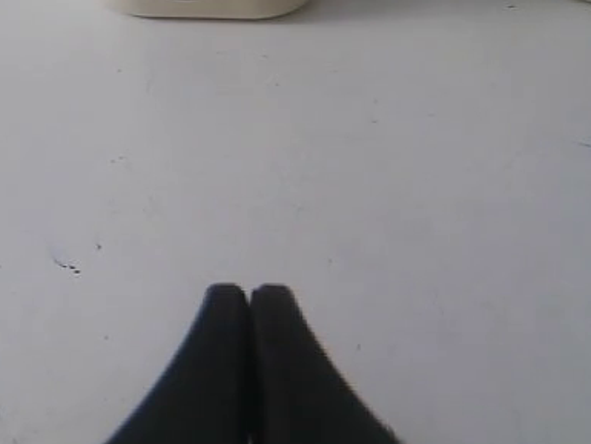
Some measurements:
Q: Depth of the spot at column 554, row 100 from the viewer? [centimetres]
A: 43.3 centimeters.
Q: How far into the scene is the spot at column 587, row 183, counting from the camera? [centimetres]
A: 38.3 centimeters.
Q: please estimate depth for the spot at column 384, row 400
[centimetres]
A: 28.7 centimeters.
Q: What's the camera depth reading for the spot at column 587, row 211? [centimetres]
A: 36.8 centimeters.
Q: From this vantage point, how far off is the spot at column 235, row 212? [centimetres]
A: 35.4 centimeters.
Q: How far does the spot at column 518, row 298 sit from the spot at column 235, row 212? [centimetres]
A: 12.7 centimeters.
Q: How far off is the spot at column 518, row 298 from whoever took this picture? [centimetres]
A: 32.7 centimeters.
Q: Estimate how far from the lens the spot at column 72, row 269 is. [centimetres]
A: 32.5 centimeters.
